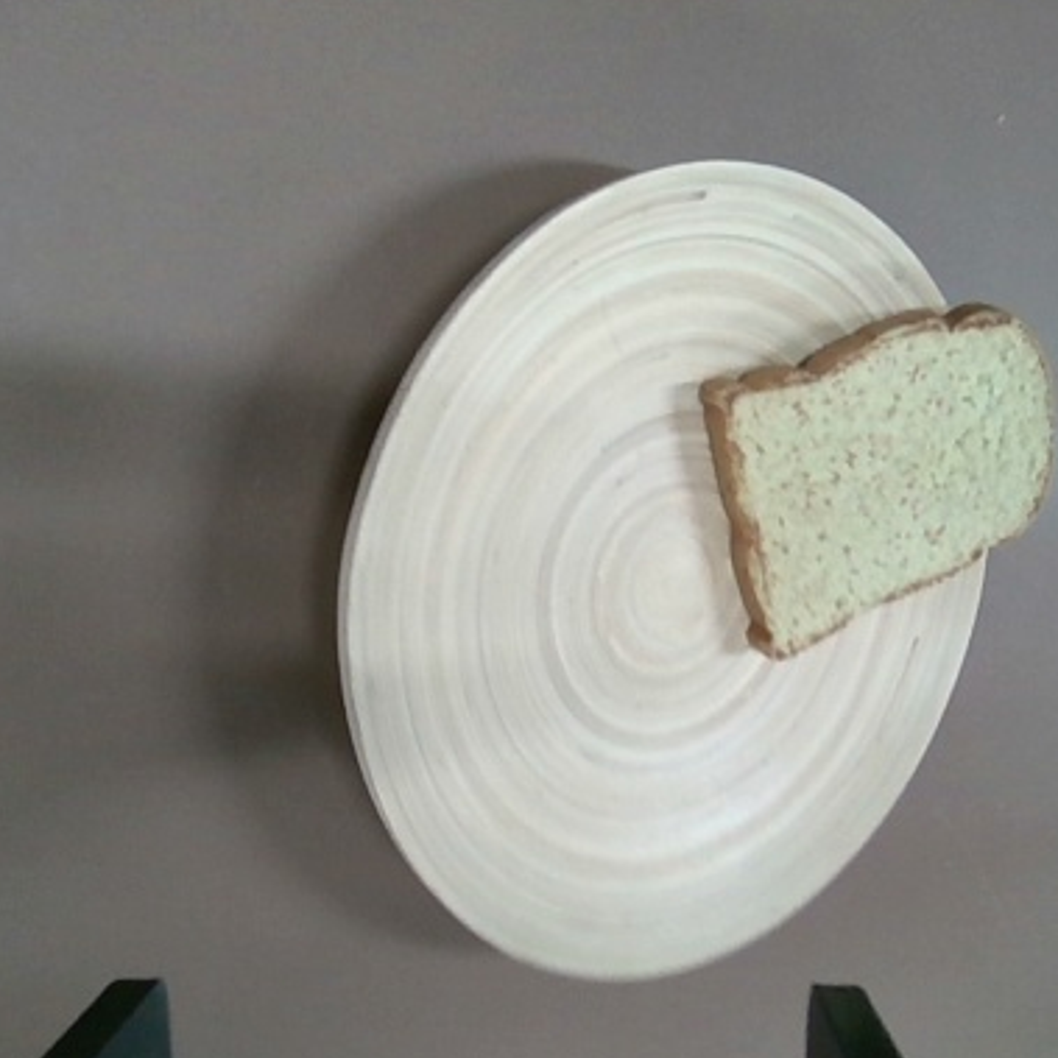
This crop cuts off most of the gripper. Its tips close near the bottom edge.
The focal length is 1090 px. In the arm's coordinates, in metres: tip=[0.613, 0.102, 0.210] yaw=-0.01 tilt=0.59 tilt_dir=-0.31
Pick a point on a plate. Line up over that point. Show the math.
Plate: pixel (576, 654)
Going straight down, the gripper lands at: (158, 703)
Offset right in the picture ≈ 0.152 m
Offset up in the picture ≈ -0.007 m, after correcting for the viewing angle (in raw pixels, the point is above the landing spot)
Picture right, in the arm's axes = (cos(yaw), sin(yaw)) = (cos(-0.01), sin(-0.01)) = (1.000, -0.010)
Picture up, in the arm's axes = (-sin(yaw), cos(yaw)) = (0.010, 1.000)
Move = offset right × picture right + offset up × picture up = 0.152 × (1.000, -0.010) + (-0.007) × (0.010, 1.000) = (0.152, -0.009) m
Goal = tip + move = (0.613, 0.102) + (0.152, -0.009) = (0.765, 0.093) m
Length of the move = √(0.152² + (-0.009)²) = 0.152 m
Lined up already (within 0.02 m)? 0.152 ≥ 0.02, so no
